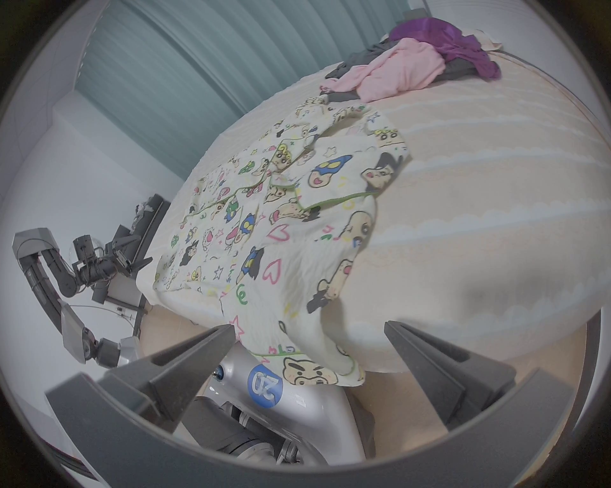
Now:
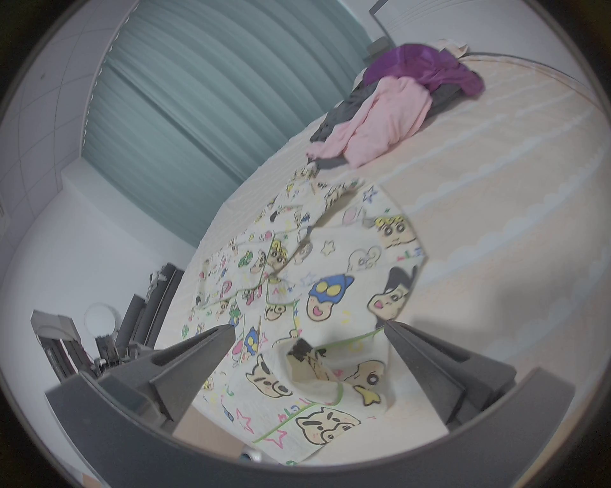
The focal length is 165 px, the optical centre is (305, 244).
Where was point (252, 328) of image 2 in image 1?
[249, 214]
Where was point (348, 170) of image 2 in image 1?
[357, 103]
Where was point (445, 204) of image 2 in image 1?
[432, 131]
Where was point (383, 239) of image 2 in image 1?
[379, 141]
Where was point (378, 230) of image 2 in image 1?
[376, 136]
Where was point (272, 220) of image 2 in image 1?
[278, 136]
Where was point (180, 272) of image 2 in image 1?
[168, 203]
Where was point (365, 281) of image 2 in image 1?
[361, 159]
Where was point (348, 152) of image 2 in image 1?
[361, 88]
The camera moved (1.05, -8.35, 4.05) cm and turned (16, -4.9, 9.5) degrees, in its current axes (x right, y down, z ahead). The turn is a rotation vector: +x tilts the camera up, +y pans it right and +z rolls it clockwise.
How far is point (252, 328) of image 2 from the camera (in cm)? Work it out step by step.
Match in image 1: (249, 214)
Lens distortion: too large to triangulate
Estimated depth ≈ 21.6 cm
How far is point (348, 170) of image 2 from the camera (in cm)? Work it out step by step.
Match in image 1: (357, 103)
Lens distortion: too large to triangulate
Estimated depth ≈ 29.2 cm
